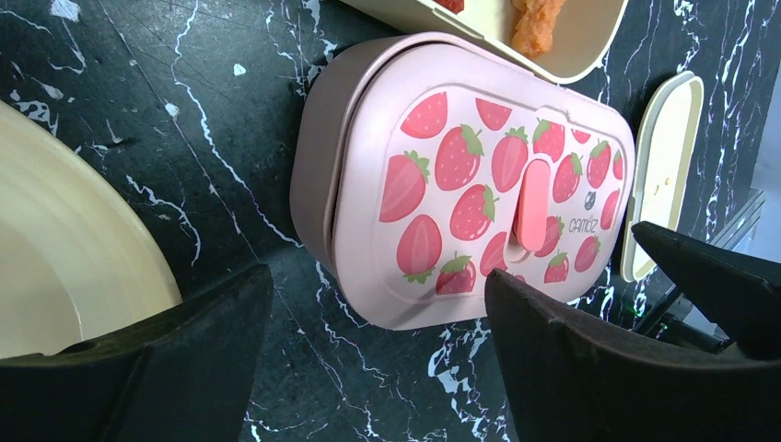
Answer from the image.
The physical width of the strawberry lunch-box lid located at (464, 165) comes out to 0.107 m.
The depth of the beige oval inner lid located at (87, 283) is 0.128 m.
